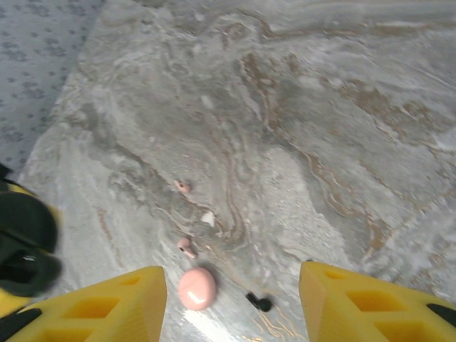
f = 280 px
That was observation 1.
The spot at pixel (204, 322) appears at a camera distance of 33.4 centimetres.
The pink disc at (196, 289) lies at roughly 32.8 centimetres from the camera.
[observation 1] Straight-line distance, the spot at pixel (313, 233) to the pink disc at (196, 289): 15.1 centimetres.
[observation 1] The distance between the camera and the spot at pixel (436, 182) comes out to 26.3 centimetres.
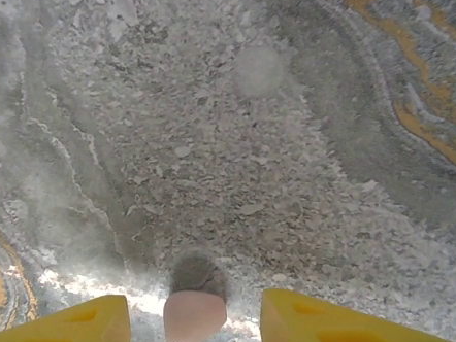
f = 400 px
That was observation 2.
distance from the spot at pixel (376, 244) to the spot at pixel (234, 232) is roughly 3.6 centimetres
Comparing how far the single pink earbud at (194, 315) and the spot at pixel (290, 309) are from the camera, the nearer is the spot at pixel (290, 309).
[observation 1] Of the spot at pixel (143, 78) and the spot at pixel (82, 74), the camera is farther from the spot at pixel (82, 74).
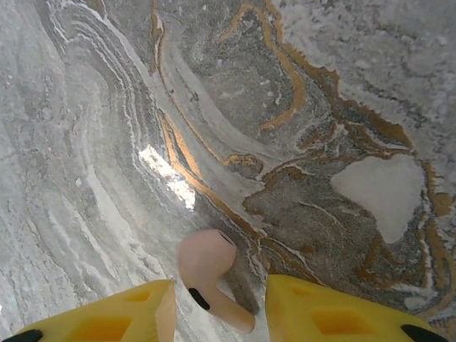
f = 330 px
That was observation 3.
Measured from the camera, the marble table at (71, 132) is 10.3 centimetres away.
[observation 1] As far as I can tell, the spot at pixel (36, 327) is 5.8 centimetres from the camera.
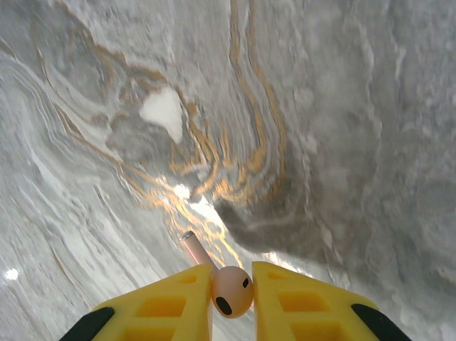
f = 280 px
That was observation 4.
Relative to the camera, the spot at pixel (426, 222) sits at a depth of 8.6 centimetres.
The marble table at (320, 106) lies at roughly 8.9 centimetres from the camera.
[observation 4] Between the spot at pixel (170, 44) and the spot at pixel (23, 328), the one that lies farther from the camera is the spot at pixel (23, 328).
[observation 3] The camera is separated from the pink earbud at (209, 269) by 8.8 centimetres.
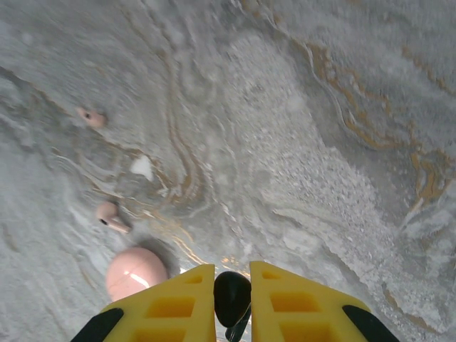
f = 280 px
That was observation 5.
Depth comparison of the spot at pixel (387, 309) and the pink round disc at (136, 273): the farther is the pink round disc at (136, 273).
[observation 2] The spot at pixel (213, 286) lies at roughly 11.0 centimetres from the camera.
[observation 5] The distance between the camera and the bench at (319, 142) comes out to 18.3 centimetres.
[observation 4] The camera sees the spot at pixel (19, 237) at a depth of 16.3 centimetres.
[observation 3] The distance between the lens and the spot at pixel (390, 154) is 7.7 centimetres.
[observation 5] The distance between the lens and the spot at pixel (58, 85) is 25.2 centimetres.
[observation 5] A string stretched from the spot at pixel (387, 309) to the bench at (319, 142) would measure 11.2 centimetres.
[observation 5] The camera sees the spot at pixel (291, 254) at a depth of 18.8 centimetres.
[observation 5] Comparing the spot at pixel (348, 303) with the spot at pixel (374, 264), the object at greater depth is the spot at pixel (374, 264).
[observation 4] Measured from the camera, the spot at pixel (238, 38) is 9.4 centimetres away.
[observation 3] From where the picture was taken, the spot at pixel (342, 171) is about 8.1 centimetres away.
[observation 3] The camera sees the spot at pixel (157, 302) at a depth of 7.5 centimetres.
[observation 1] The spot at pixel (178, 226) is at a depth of 39.0 centimetres.
